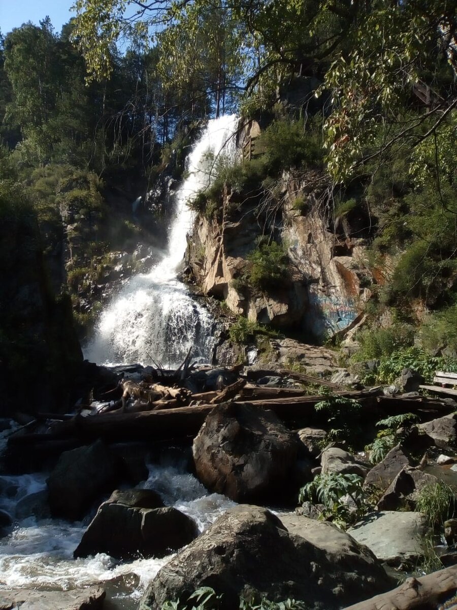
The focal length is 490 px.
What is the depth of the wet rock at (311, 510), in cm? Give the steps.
Edge pixels: (297, 507), (323, 514)
True span ≈ 34.1 cm
Span in the image = √((323 − 297)² + (514 − 507)²) = 27 px
Depth = focal length × true span / span in the image = 490 × 34.1 / 27 = 618.9 cm
